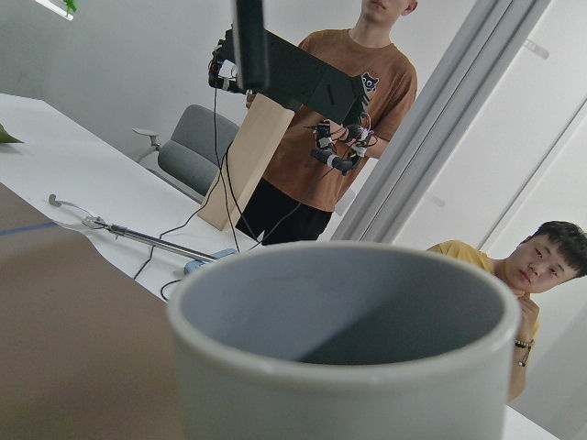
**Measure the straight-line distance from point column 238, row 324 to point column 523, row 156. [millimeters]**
Looks like 2378 millimeters.

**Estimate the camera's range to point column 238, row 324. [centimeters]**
15.5 centimeters.

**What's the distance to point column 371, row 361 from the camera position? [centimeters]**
16.7 centimeters from the camera.

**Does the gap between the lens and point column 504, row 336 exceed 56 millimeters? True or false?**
true

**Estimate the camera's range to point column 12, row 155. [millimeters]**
Close to 1000 millimeters.

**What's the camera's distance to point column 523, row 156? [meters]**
Approximately 2.179 meters.

